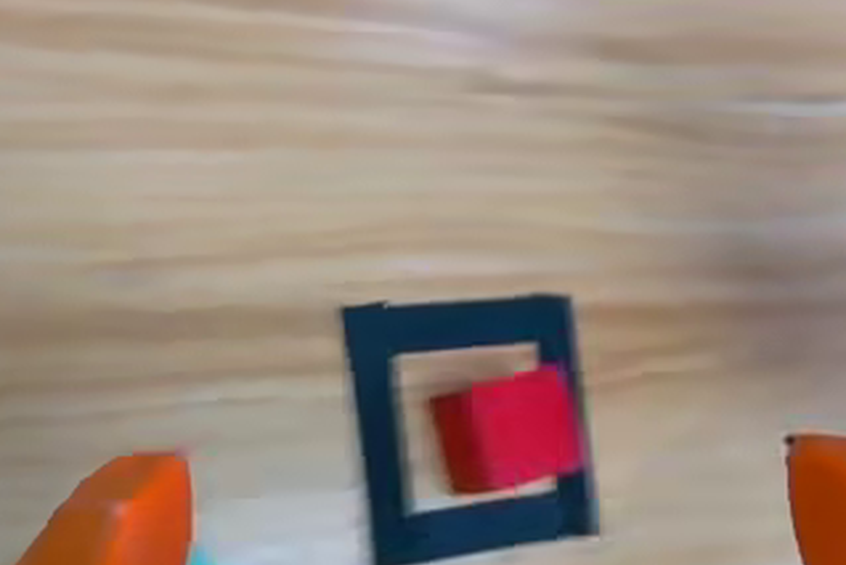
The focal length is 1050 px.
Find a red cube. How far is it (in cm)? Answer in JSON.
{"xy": [510, 433], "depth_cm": 38.3}
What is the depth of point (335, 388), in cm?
40.3
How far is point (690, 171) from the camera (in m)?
0.471
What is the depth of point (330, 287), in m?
0.406
